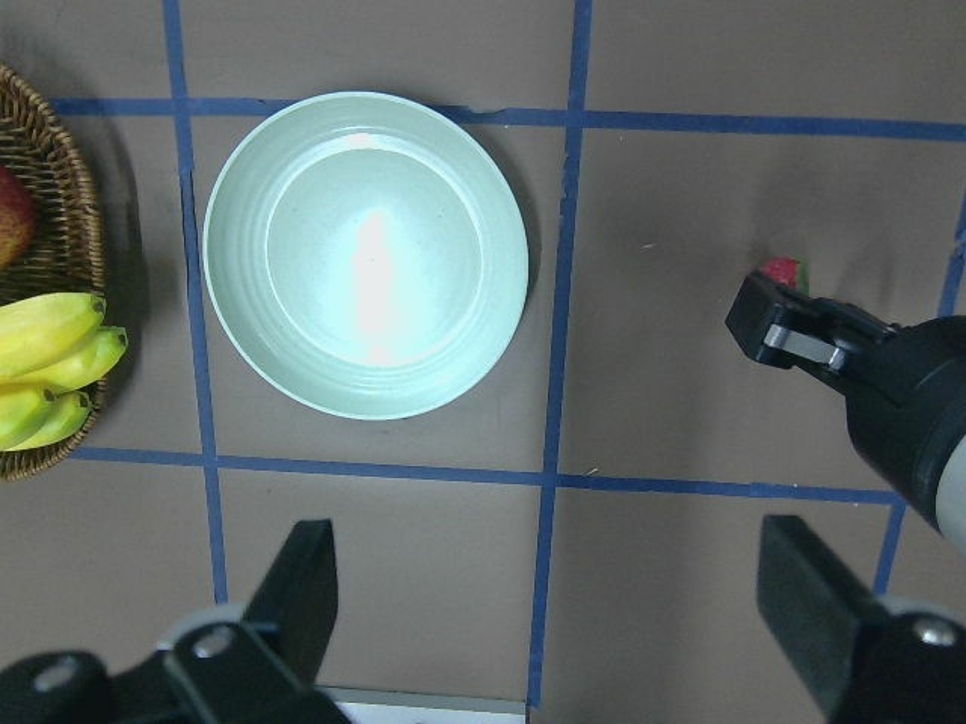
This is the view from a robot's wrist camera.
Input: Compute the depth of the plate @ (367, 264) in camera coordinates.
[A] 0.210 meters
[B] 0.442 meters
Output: B
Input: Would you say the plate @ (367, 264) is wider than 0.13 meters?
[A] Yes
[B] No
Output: A
